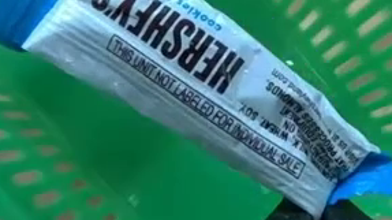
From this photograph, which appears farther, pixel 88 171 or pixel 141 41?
pixel 88 171

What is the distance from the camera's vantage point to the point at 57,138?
15.5cm

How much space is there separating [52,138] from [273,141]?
9.0 cm

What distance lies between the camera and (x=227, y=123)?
86mm

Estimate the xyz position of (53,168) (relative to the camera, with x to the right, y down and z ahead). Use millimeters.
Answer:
(-41, 18, 139)

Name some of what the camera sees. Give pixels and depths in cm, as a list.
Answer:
- blue-and-white candy bar (193, 72): 8.6 cm

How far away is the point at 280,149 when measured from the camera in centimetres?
8.7

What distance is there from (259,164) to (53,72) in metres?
0.095

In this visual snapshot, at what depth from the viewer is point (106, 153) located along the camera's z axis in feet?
0.515

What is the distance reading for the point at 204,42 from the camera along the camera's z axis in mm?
86

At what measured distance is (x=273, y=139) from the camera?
0.285 ft

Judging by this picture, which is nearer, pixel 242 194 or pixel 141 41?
pixel 141 41

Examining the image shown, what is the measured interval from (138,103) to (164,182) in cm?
7.3

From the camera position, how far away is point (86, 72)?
0.293 ft

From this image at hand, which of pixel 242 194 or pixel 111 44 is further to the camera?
pixel 242 194

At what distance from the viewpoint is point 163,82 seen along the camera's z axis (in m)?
0.086

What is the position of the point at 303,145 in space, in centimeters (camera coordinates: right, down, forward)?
(2.2, 0.7, 8.8)
